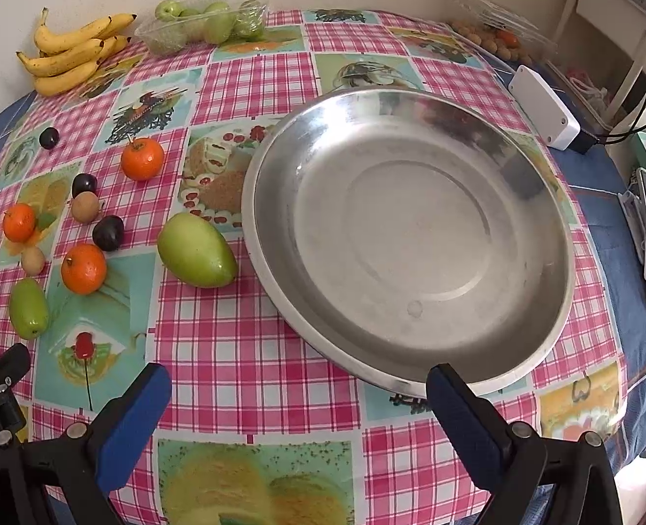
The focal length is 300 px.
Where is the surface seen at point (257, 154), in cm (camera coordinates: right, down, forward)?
(-4.1, -7.1, 18.3)

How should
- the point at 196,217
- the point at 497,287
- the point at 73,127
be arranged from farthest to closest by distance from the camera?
1. the point at 73,127
2. the point at 497,287
3. the point at 196,217

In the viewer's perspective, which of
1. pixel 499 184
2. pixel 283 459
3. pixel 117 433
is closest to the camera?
pixel 117 433

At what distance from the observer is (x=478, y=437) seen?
66 millimetres

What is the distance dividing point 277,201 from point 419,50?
319 mm

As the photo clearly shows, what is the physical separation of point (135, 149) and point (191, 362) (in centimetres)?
16.7

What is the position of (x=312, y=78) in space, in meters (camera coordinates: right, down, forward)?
(-0.007, -0.194, 0.274)

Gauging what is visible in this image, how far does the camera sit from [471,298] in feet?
0.60

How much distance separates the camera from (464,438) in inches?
2.86

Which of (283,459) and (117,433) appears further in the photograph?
(283,459)

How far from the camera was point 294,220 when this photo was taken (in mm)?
197

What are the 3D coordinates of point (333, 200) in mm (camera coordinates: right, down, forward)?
(7, -43, 207)

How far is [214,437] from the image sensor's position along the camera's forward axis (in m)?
0.14

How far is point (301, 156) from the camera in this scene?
21.0 centimetres

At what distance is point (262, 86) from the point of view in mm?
267

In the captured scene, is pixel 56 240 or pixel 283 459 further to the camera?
pixel 56 240

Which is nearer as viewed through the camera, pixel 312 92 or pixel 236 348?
pixel 236 348

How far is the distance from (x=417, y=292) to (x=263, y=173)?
0.400ft

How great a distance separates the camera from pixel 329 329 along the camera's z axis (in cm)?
15.4

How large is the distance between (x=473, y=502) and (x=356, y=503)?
7.7cm

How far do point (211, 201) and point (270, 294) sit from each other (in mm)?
103

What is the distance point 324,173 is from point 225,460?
0.20 metres

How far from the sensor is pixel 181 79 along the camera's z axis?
10.93 inches
